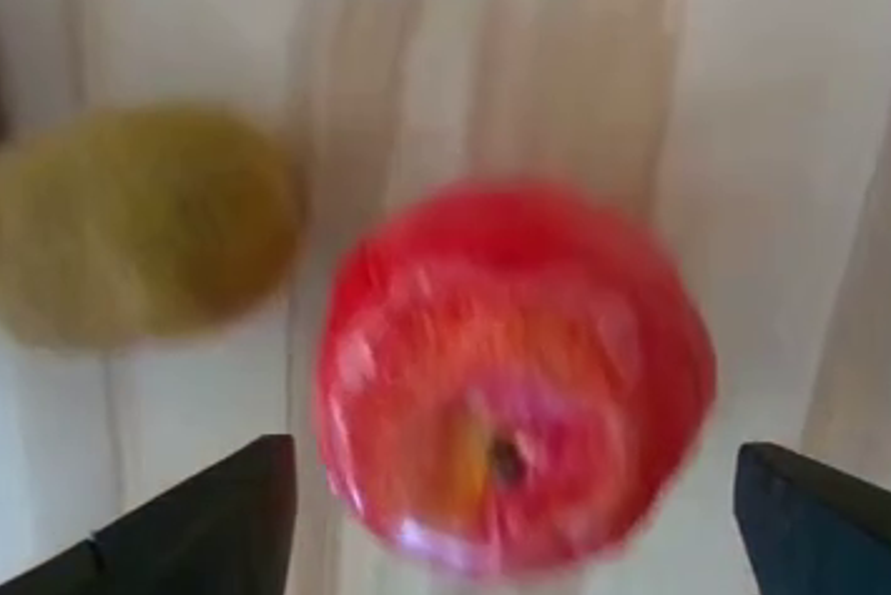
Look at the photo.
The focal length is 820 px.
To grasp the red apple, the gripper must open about 6.6 centimetres.
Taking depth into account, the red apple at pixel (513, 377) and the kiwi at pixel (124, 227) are 8.3 centimetres apart.
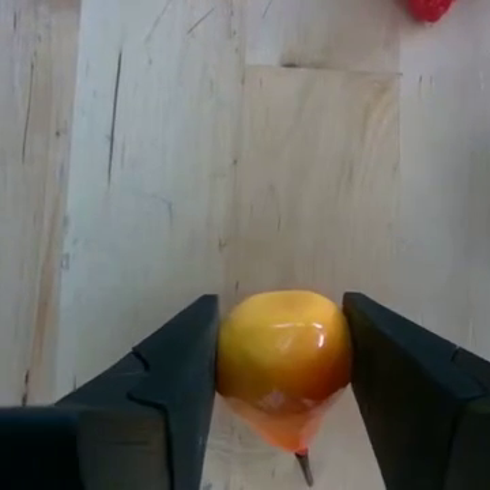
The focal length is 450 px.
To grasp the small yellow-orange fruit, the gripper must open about 2.6 centimetres.
